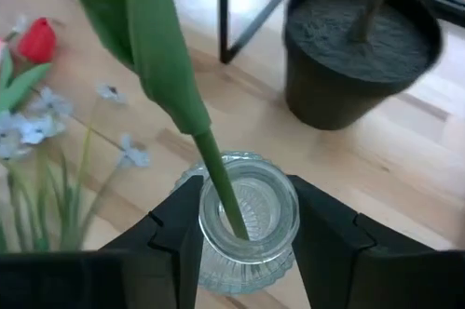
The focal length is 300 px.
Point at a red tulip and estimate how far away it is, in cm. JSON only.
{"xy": [36, 44], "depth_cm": 31.9}
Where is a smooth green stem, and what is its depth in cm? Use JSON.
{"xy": [204, 141], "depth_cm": 8.0}
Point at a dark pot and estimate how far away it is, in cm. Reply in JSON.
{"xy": [331, 98], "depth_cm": 24.2}
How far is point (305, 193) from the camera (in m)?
0.09
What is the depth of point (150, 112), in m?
0.31
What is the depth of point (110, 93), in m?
0.32
